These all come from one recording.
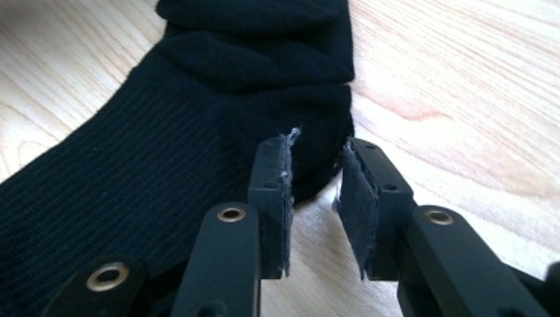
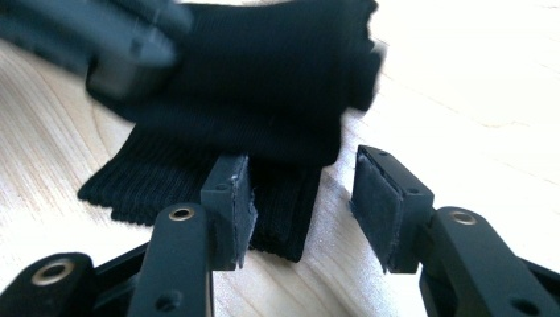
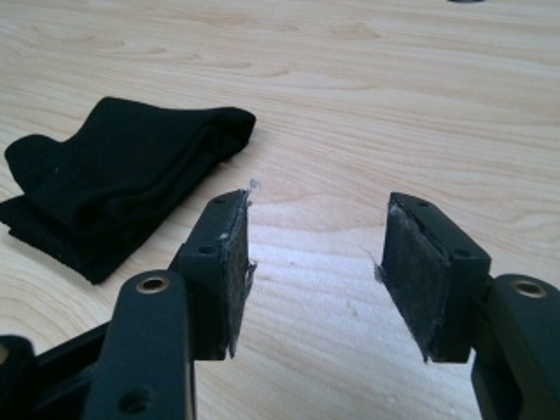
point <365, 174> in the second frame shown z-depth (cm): 8.7
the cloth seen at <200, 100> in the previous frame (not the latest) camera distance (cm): 8.6
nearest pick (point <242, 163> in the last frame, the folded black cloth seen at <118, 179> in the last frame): folded black cloth seen at <118, 179> in the last frame
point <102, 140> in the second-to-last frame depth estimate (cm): 12.9
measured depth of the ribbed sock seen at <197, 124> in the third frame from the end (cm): 12.2
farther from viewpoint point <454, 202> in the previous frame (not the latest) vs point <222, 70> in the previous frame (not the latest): point <454, 202> in the previous frame (not the latest)
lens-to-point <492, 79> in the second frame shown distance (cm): 14.0
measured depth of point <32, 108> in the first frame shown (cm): 14.7
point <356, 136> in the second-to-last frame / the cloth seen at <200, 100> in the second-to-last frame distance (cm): 7.0
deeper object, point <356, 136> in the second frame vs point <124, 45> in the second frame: point <356, 136> in the second frame
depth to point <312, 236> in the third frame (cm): 18.1
